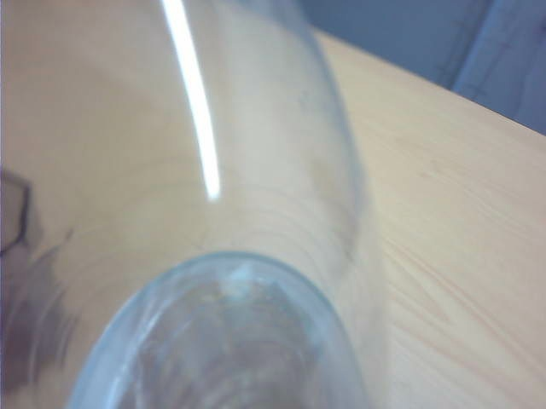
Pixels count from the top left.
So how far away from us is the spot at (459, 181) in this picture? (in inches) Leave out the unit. 15.8
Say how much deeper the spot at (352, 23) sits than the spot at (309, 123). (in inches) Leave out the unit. 53.1
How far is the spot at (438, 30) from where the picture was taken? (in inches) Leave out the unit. 62.7
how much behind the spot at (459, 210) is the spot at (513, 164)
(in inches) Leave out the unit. 3.0
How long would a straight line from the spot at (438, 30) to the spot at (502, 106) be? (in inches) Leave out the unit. 16.0
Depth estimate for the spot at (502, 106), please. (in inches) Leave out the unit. 61.8
